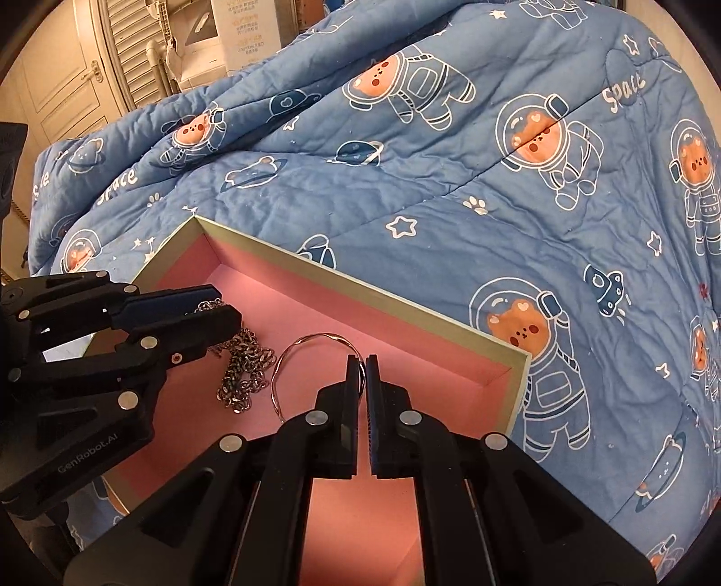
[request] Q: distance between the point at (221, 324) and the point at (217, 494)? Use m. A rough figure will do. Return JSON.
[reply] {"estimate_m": 0.08}
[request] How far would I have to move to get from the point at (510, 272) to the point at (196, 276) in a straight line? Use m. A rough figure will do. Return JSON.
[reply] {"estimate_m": 0.22}
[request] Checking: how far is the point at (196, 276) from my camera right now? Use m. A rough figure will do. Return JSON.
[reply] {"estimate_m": 0.17}
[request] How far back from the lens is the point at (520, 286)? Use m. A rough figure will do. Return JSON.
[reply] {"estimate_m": 0.17}
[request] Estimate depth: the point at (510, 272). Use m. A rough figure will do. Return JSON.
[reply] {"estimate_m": 0.17}
